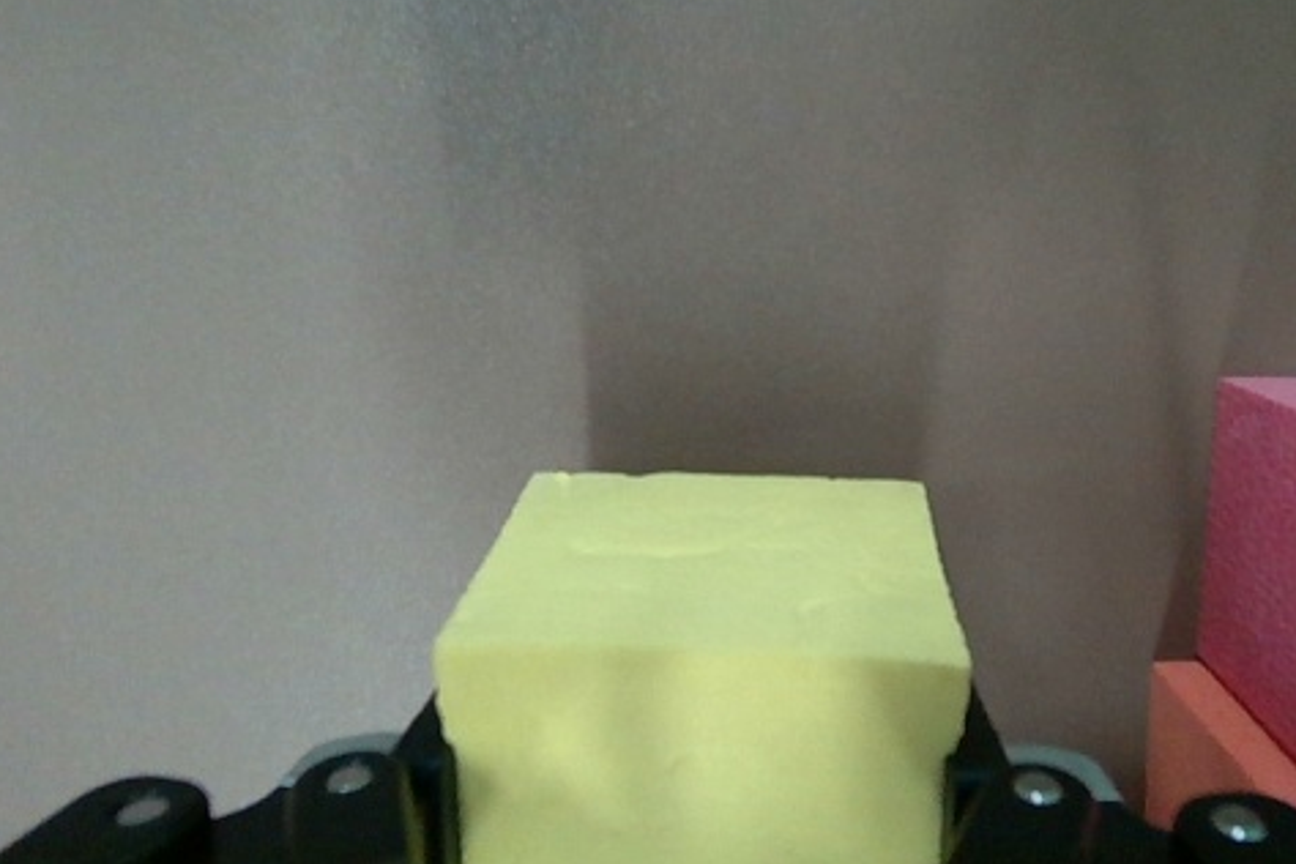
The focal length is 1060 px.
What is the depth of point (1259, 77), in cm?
21.1
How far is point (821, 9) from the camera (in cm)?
20.2
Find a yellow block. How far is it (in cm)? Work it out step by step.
Position in the image: (704, 673)
Opposite edges: (444, 717), (961, 717)
Apparent size = 961 - 444 = 517 px
Real size ~ 6.0 cm
Distance = focal length * real size / apparent size = 1060 * 6.0 / 517 = 12.3 cm
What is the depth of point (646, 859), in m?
0.127
